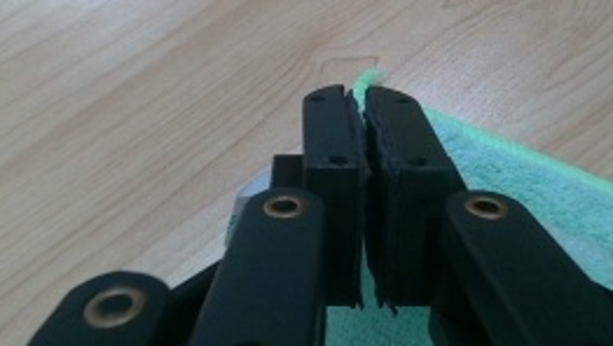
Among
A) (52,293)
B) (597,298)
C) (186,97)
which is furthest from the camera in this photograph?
(186,97)

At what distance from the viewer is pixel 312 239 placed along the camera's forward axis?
0.242 feet

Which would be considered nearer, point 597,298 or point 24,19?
point 597,298

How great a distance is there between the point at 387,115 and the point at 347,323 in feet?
0.214

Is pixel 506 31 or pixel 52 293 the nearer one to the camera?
pixel 52 293

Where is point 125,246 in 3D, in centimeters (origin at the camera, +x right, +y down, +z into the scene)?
(-5.4, 2.2, 15.4)

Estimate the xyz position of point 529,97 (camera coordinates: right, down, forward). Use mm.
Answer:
(79, -27, 176)

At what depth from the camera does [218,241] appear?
155 millimetres

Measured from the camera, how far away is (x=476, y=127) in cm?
17.1

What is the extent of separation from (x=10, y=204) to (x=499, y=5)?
0.186 m

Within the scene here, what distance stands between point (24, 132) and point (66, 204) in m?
0.032

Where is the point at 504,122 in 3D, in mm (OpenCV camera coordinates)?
(68, -17, 171)

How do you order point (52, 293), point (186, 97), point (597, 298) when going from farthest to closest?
point (186, 97) → point (52, 293) → point (597, 298)

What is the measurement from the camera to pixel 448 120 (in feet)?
0.563

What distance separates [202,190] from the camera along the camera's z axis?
0.162 m

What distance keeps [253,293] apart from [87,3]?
170 millimetres

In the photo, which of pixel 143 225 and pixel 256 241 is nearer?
pixel 256 241

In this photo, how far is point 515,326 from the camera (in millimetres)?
58

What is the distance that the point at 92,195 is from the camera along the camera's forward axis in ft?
0.528

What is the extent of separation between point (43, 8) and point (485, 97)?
6.59 inches

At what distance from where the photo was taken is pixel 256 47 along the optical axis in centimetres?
18.4

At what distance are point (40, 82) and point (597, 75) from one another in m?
0.199

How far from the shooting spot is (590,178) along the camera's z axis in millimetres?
163
